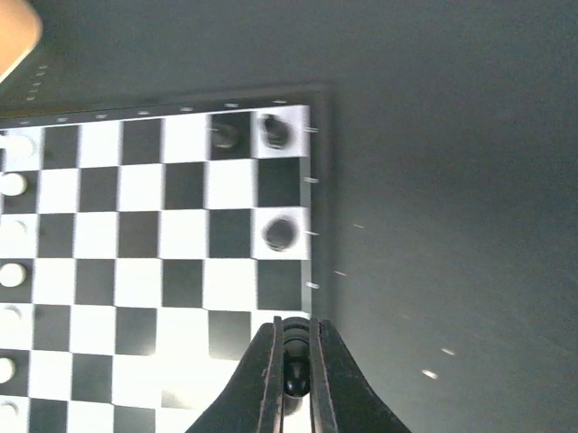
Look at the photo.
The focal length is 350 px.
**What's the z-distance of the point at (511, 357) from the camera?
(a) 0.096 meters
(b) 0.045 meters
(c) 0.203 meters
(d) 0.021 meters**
(c)

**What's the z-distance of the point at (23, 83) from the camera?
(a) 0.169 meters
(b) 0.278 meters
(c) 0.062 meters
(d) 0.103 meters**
(b)

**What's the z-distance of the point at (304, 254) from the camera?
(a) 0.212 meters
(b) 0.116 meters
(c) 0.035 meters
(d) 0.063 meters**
(a)

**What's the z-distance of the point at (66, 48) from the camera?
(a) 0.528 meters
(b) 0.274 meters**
(b)

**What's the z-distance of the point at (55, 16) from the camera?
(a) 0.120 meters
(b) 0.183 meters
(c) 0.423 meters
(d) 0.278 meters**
(d)

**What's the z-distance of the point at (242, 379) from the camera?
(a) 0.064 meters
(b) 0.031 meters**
(a)

